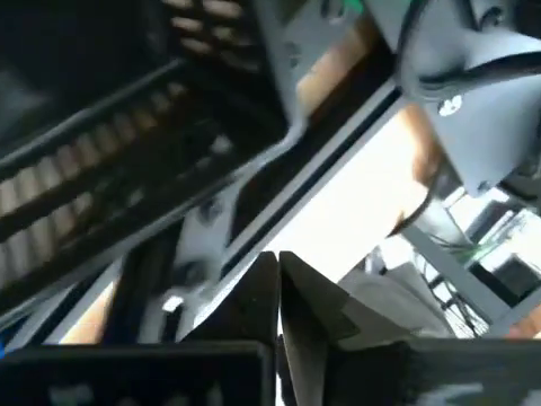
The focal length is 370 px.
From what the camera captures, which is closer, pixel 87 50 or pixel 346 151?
pixel 87 50

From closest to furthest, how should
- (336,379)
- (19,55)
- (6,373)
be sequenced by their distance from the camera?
(6,373) < (336,379) < (19,55)

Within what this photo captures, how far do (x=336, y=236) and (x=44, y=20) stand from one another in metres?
0.182

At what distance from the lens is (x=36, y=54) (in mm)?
114

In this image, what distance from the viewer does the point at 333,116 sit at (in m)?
0.172

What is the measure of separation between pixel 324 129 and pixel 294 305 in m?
0.108

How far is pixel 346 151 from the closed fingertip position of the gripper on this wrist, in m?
0.092

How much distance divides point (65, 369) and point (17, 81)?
11.8 cm

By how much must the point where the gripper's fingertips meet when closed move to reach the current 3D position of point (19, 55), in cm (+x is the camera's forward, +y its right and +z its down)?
(0.3, -8.4, -6.6)

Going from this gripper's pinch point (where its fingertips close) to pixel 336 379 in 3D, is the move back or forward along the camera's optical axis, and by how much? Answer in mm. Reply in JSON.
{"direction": "back", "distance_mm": 50}

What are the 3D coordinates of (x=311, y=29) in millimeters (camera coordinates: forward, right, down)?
(137, 15, -64)

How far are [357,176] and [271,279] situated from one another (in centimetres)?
13.7

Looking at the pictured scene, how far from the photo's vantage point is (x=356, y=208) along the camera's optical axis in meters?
0.225

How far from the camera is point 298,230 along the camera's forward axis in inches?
8.36

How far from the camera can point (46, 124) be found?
0.128 metres

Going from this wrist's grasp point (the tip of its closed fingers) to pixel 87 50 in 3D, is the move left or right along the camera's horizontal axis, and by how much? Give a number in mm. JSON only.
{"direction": "left", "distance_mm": 65}

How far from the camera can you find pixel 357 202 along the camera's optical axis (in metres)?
0.223

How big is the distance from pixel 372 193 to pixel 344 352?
0.577ft

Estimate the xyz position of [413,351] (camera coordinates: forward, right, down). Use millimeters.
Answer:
(38, 14, 15)

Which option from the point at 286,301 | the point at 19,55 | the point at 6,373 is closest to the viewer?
the point at 6,373

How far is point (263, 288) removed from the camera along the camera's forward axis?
7.9cm

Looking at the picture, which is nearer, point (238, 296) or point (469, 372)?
point (469, 372)

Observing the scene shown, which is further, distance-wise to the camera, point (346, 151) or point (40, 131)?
point (346, 151)

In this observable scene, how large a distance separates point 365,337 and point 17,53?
0.129 metres

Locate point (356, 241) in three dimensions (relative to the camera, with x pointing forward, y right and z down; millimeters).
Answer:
(245, 56, 26)

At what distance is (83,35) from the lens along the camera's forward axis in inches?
4.61

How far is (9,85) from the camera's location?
11.5 centimetres
